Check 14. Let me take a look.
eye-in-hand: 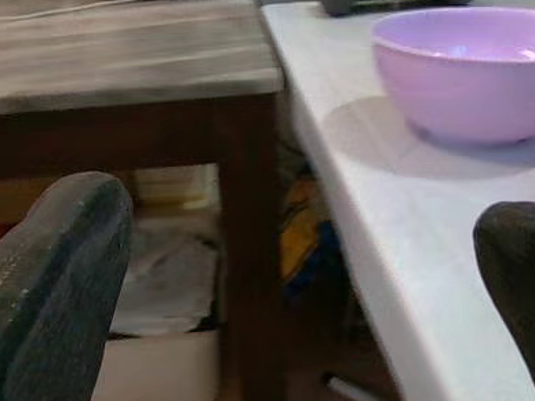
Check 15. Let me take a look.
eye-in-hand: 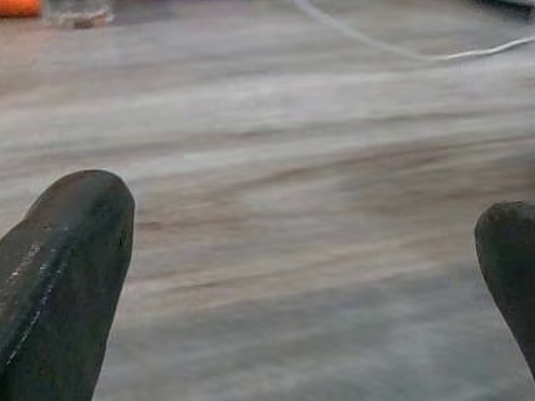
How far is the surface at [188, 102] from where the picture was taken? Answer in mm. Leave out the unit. 310
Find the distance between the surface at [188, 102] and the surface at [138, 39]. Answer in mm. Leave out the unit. 126
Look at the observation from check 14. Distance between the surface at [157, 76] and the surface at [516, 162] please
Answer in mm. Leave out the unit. 302
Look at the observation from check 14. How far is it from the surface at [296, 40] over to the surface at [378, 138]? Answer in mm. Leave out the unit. 267
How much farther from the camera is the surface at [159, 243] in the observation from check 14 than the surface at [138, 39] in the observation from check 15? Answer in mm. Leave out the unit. 619
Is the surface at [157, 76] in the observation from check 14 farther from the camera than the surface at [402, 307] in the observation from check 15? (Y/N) Y
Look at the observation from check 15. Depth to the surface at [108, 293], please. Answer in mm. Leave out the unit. 88
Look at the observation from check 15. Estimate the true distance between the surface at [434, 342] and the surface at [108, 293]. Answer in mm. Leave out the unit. 106
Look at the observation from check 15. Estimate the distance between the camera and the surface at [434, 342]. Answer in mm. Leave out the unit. 162
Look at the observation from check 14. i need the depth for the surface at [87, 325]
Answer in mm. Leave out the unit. 81
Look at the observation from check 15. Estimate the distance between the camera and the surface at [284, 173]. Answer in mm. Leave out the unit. 245
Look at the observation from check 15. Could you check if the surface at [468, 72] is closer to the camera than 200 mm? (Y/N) N
